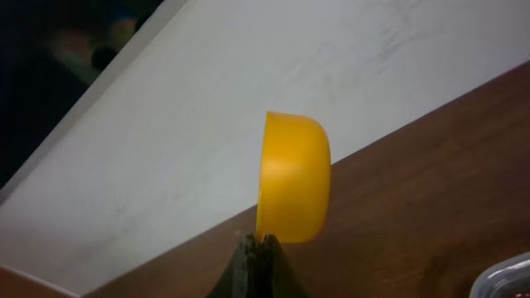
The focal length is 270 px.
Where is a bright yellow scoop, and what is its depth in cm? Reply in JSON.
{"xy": [293, 199], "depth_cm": 10.7}
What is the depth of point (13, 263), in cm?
80.8
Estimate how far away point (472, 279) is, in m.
0.26
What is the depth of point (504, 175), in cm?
30.6
